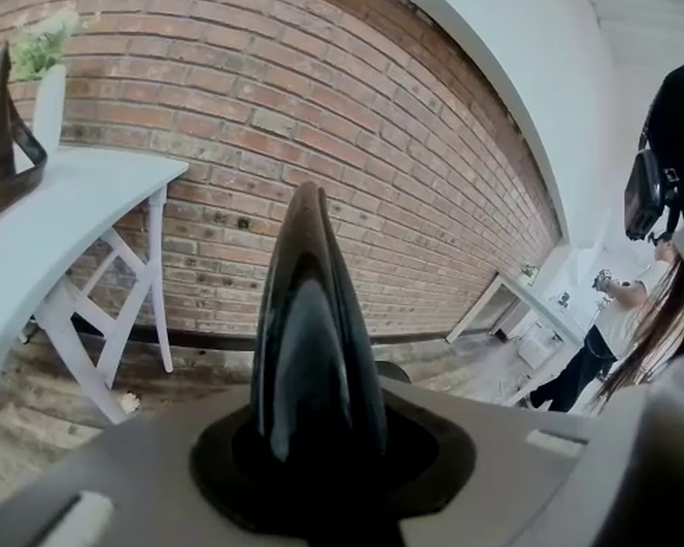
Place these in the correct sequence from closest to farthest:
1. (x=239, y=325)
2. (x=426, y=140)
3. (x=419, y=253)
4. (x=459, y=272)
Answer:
(x=426, y=140) < (x=239, y=325) < (x=419, y=253) < (x=459, y=272)

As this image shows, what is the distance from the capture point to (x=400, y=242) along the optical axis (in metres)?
0.863

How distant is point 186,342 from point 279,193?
718 millimetres

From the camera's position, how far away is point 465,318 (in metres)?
1.614

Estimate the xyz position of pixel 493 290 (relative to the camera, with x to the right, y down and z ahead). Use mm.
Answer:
(1179, 133, 1448)

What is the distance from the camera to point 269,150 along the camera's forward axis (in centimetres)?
49.2

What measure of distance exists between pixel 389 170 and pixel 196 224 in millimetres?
628

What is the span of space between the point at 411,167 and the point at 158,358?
3.957 ft

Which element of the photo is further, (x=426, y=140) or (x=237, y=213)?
(x=426, y=140)

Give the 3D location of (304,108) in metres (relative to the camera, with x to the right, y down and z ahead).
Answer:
(-0.093, -0.432, 0.461)

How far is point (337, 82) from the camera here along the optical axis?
44.5 cm

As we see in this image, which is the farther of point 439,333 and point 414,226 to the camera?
point 439,333

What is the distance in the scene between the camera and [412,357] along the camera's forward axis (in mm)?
1338

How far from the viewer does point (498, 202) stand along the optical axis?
0.965 meters

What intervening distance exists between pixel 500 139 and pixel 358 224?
2.581 ft

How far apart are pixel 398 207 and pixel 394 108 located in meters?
0.339

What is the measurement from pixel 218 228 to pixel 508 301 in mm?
2735

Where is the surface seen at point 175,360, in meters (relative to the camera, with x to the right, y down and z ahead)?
(-0.668, 0.353, 0.666)

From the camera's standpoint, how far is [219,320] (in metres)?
0.747

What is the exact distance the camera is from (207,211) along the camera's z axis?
51.5 cm

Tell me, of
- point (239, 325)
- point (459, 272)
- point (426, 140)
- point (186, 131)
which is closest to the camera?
point (186, 131)

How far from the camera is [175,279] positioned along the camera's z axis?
58.3cm

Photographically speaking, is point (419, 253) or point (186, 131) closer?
point (186, 131)
